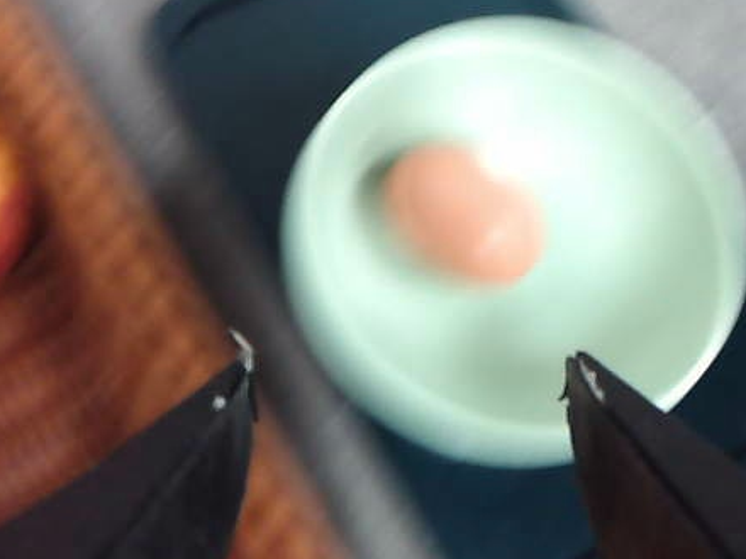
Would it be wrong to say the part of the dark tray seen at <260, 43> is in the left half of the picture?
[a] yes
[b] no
b
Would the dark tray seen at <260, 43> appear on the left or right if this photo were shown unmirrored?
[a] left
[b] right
a
